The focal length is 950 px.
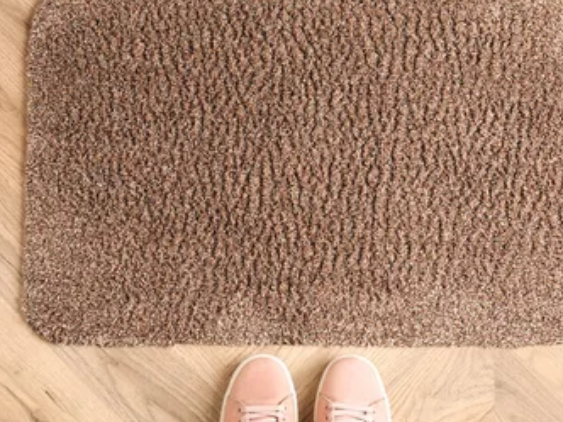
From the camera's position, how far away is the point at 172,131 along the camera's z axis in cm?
119

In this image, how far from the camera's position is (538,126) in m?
1.18

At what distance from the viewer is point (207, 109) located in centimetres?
119

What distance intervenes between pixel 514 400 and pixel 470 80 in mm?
399

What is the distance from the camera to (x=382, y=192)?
1.16 m

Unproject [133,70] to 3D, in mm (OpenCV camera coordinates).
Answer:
(-188, -179, 1206)

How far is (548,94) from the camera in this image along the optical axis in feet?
3.88

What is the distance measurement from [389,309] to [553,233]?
22 cm

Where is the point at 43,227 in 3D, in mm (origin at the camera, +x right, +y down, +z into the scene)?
(-289, 20, 1163)

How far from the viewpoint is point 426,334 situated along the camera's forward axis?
112cm

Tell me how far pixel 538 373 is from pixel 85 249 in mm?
563

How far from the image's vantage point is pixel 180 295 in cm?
114

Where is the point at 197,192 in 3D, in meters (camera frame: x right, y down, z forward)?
(-0.10, -0.02, 1.17)

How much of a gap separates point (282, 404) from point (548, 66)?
538mm

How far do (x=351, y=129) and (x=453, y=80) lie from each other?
145 mm

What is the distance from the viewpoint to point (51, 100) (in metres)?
1.20

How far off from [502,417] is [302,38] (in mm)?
529

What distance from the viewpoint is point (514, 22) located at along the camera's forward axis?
1.21 meters
